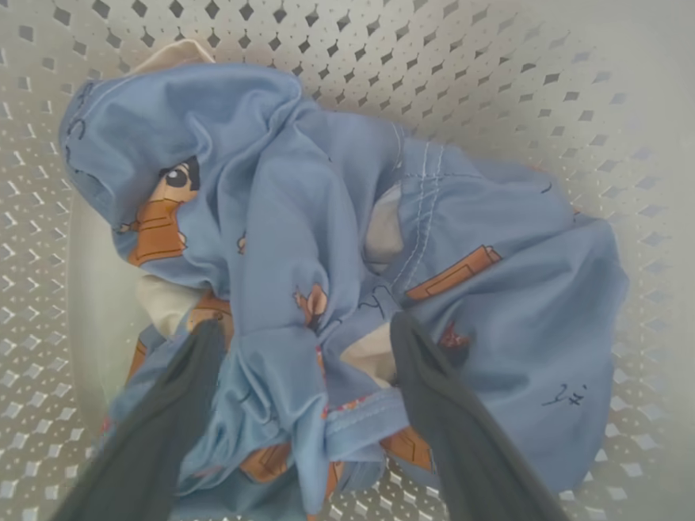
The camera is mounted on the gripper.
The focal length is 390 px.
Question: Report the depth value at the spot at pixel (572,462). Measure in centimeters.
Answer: 16.1

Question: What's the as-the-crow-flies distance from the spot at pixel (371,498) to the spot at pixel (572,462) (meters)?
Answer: 0.087

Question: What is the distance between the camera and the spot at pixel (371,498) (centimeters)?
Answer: 17.1

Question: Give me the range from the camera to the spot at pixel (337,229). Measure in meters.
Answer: 0.138

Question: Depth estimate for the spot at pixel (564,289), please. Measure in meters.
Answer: 0.148

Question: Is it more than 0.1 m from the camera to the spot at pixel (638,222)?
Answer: Yes

